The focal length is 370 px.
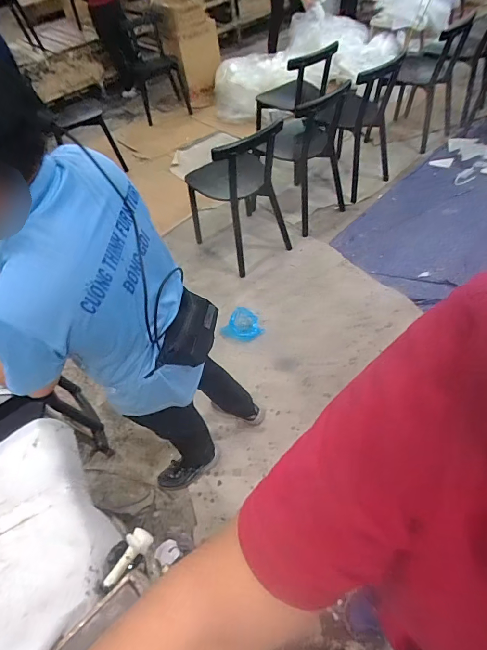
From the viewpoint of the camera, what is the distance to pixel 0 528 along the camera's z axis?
84.3cm

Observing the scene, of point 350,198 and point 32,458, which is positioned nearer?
point 32,458

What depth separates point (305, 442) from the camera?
10.05 inches

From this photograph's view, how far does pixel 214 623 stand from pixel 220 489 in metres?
1.37

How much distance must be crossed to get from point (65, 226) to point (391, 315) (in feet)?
5.57

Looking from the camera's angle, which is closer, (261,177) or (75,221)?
(75,221)

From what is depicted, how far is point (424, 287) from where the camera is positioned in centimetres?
198.1

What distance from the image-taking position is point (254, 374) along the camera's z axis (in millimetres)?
1815

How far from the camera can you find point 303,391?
170.4 centimetres

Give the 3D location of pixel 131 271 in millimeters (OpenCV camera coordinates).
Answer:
(-203, -96, 676)

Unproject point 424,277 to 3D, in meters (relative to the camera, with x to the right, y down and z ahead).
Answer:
(0.985, -0.258, 2.031)

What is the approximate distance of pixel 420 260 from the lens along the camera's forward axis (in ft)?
6.95

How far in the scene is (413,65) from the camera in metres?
2.16

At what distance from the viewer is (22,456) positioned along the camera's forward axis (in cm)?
94.6

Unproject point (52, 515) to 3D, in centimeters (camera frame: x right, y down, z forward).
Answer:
(-43.5, 43.5, 85.0)

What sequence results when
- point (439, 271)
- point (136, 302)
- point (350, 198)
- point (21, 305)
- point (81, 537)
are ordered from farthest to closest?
point (350, 198) > point (439, 271) > point (81, 537) > point (136, 302) > point (21, 305)

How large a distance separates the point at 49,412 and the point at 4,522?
47.0cm

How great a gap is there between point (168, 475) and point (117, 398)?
77.9cm

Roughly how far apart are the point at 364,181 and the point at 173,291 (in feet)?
7.18

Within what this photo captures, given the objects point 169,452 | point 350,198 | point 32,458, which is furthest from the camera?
point 350,198

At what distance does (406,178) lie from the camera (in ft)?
8.40

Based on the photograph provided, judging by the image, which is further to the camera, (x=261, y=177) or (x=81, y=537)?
(x=261, y=177)

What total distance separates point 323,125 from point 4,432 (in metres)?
2.11
